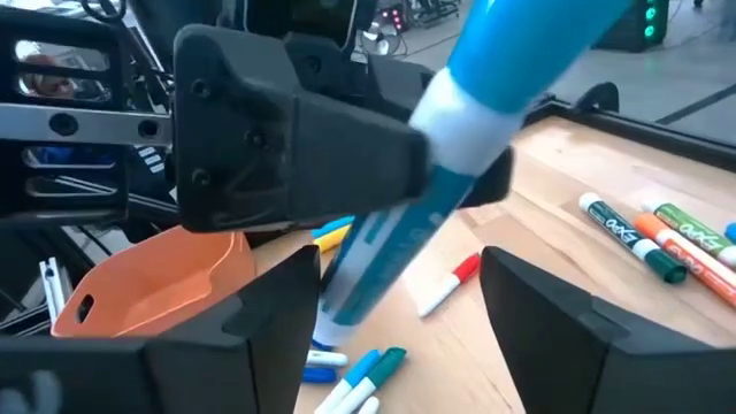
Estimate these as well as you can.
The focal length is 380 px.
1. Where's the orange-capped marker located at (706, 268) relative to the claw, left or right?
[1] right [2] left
1
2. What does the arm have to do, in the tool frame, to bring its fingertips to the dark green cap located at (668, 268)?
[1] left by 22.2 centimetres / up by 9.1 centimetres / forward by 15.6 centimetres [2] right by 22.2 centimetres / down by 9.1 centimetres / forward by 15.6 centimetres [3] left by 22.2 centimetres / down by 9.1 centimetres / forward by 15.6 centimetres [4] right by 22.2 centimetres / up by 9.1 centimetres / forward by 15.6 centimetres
2
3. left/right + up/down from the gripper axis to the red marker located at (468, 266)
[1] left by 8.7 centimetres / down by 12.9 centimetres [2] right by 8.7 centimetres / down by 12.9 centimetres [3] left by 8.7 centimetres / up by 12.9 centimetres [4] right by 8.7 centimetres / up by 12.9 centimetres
2
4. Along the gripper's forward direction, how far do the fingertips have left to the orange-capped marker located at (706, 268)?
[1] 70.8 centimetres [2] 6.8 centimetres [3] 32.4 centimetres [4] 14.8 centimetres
4
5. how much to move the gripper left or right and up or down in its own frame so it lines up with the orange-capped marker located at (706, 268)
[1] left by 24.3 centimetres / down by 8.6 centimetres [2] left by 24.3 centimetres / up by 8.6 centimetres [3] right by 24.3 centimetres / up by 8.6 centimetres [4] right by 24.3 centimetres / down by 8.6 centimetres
4
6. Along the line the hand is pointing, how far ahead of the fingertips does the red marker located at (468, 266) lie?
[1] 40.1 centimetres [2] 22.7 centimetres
2
